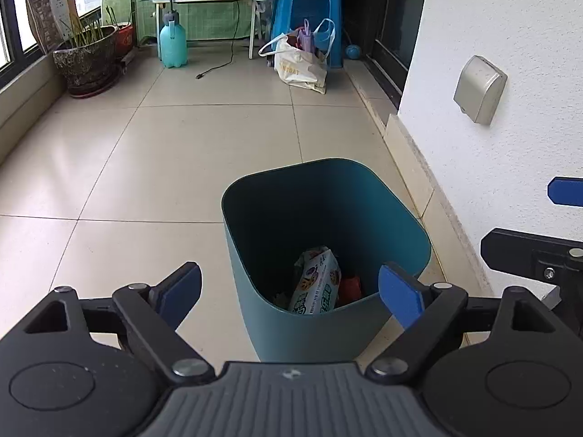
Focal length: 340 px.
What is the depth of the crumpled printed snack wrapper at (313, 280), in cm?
50.6
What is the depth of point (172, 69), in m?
1.39
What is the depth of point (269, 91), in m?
1.26
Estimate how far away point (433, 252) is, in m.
0.73
